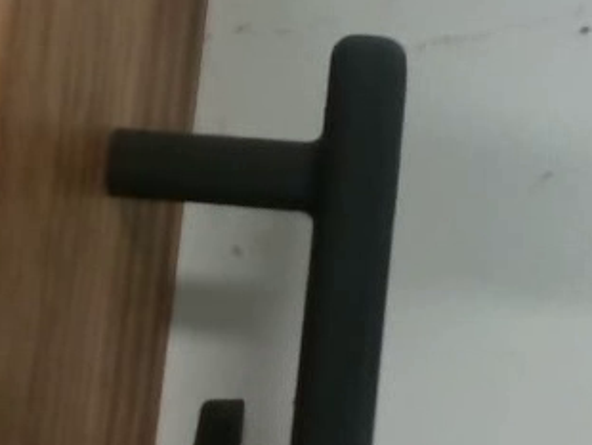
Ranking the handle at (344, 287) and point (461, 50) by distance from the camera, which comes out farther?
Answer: Point (461, 50) is more distant.
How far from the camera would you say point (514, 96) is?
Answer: It's 29.3 cm away.
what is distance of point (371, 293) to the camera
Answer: Somewhere near 21.6 cm.
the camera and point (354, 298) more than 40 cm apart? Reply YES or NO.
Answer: NO
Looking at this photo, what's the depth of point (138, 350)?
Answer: Close to 26.6 cm.
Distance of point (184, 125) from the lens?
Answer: Maybe 29.4 cm.
